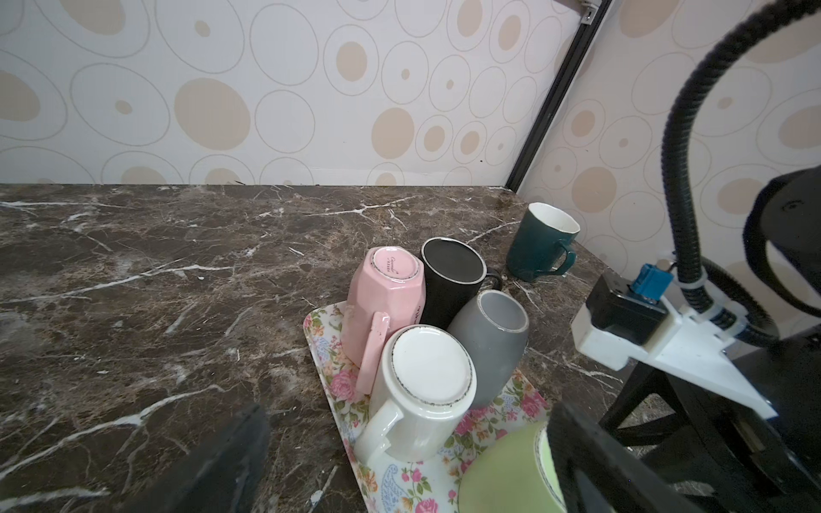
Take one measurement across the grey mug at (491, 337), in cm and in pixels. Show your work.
Real size ≈ 8.8 cm
Edges: (477, 293), (506, 383)
Apparent size = √((506 - 477)² + (383 - 293)²) = 95 px
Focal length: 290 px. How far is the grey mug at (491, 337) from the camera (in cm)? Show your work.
Depth = focal length × real size / apparent size = 290 × 8.8 / 95 = 26.9 cm
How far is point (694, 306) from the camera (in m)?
0.165
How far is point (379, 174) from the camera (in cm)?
68.0
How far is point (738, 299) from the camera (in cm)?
17.3
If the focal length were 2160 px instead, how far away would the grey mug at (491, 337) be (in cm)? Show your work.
Depth = focal length × real size / apparent size = 2160 × 8.8 / 95 = 200.1 cm
